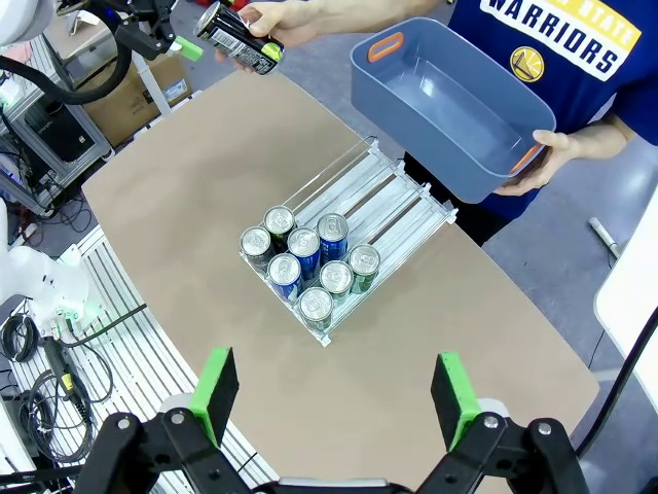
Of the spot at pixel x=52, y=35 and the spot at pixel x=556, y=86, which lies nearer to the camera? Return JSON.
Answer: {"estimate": "spot at pixel x=556, y=86"}
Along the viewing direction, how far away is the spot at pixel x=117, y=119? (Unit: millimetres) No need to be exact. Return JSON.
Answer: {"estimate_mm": 1710}
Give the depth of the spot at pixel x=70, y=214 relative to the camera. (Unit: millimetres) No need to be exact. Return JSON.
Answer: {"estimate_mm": 1717}
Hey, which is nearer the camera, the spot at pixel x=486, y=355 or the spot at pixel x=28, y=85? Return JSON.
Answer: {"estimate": "spot at pixel x=486, y=355"}
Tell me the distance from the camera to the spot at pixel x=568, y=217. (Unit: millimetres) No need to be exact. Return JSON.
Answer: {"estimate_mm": 1760}
